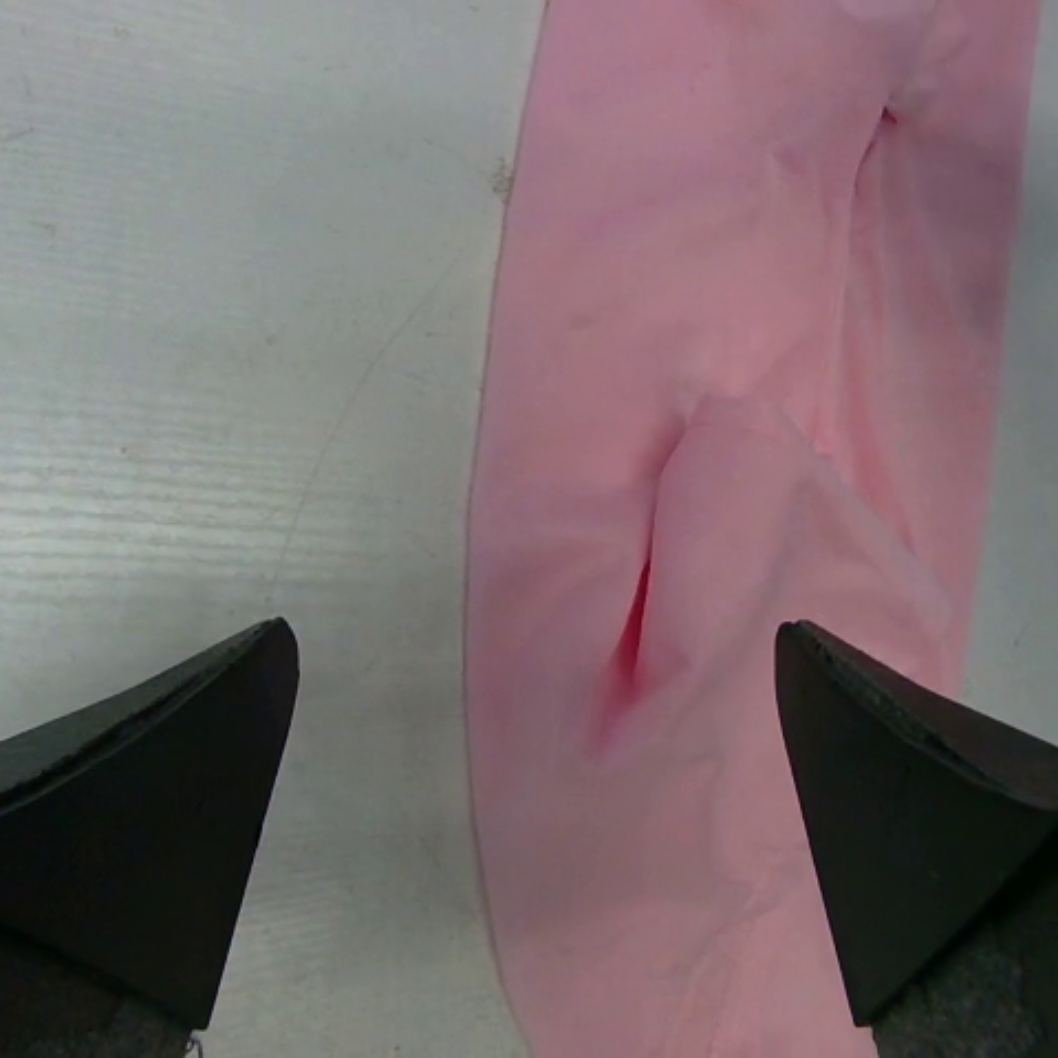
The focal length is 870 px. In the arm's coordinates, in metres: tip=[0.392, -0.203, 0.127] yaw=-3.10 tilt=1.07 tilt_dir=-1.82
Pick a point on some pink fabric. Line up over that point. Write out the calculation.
Pink fabric: at (739, 402)
Where the gripper would land: (379, 635)
Gap right in the picture ~ 0.124 m
Gap up in the picture ~ 0.082 m
Picture right, in the arm's axes = (cos(yaw), sin(yaw)) = (cos(-3.10), sin(-3.10)) = (-0.999, -0.042)
Picture up, in the arm's axes = (-sin(yaw), cos(yaw)) = (0.042, -0.999)
Move = gap right * picture right + gap up * picture up = 0.124 * (-0.999, -0.042) + 0.082 * (0.042, -0.999) = (-0.120, -0.087) m
New position = tip + move = (0.392, -0.203) + (-0.120, -0.087) = (0.272, -0.290) m
Distance to move = sqrt((-0.120)**2 + (-0.087)**2) = 0.148 m
Lined up to begin with (within 0.02 m)? 0.148 >= 0.02, so no
